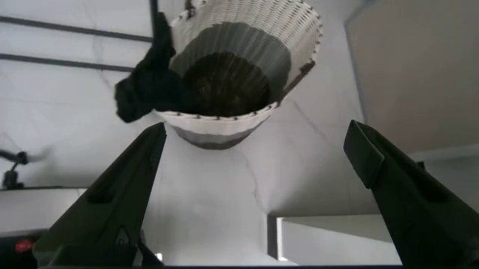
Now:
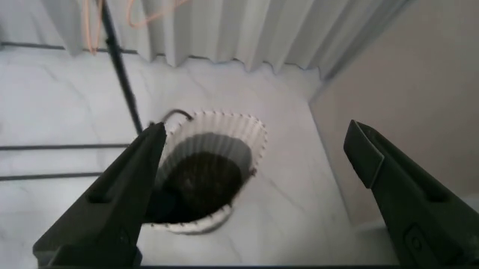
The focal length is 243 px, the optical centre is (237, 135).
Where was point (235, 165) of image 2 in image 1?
[262, 75]
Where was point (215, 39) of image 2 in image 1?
out of view
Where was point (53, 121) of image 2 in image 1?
out of view
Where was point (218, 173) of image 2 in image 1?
[240, 85]
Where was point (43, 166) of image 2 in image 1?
[22, 48]
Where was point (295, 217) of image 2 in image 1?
[316, 144]
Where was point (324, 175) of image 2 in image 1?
[351, 106]
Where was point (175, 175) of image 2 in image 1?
[190, 78]
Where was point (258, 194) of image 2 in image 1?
[280, 115]
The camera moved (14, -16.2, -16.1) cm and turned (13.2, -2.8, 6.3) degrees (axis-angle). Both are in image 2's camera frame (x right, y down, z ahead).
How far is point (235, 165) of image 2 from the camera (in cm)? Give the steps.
In image 1: (262, 75)
Lens distortion: small
Without the rotation = (262, 75) rotated by (-13.2, 2.8, -6.3) degrees = (270, 129)
Shift in y = 129 - 165 = -36 px
Pixels from centre = 129 - 135 = -6 px
Depth = (focal length * move down - pixels from centre * move ahead) / shift = (243 * (-16.2) - (-6) * (-16.1)) / (-36) = (-3936.6 - 96.6) / (-36) = -4033.2 / (-36) = 112.0 cm
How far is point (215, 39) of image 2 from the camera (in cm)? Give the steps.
In image 1: out of view, so can't triangulate
Estimated depth ≈ 137.5 cm
